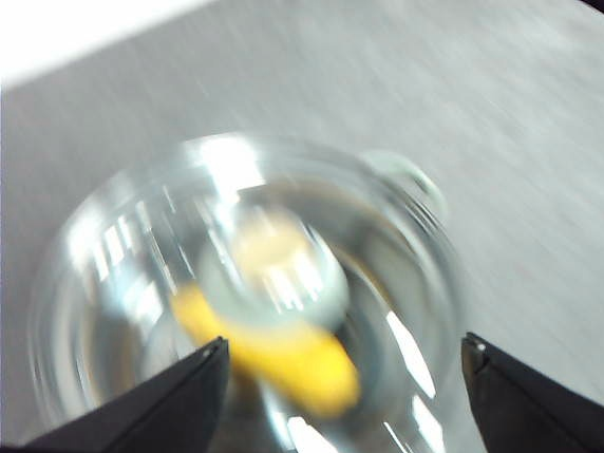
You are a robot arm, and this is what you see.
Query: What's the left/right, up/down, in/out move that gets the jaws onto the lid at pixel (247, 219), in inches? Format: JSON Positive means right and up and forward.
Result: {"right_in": -1.9, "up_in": 0.2, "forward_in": 4.5}
